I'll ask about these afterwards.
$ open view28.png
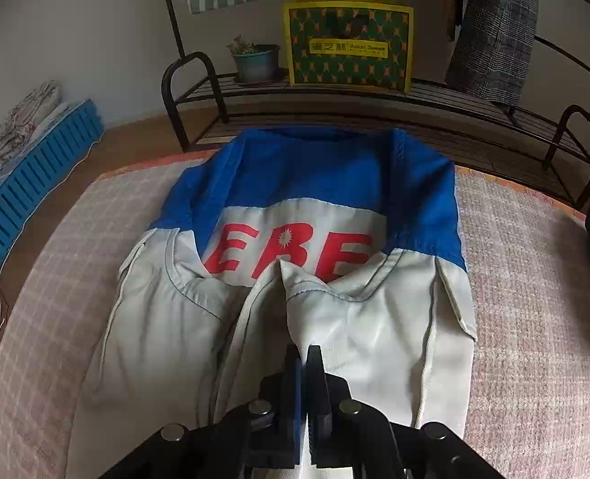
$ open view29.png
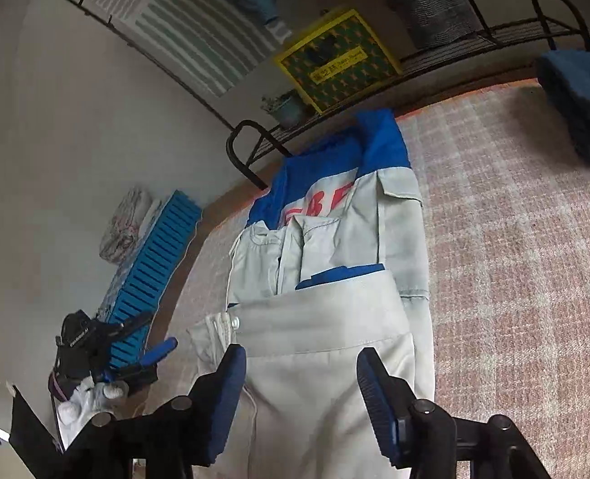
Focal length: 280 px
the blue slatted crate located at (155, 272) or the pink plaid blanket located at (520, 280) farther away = blue slatted crate
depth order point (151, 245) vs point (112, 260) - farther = point (112, 260)
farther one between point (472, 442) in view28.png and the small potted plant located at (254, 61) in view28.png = small potted plant located at (254, 61) in view28.png
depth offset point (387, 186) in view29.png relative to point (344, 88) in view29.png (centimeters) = -56.8
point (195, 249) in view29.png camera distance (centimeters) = 181.8
